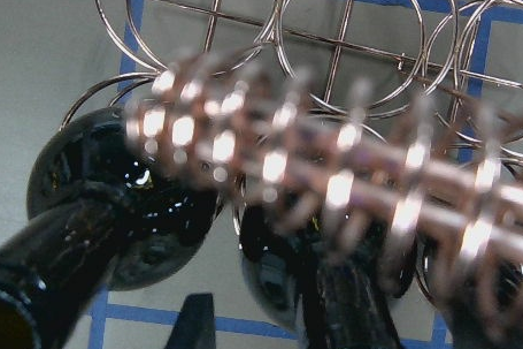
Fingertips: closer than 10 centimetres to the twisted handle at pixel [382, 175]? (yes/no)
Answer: yes
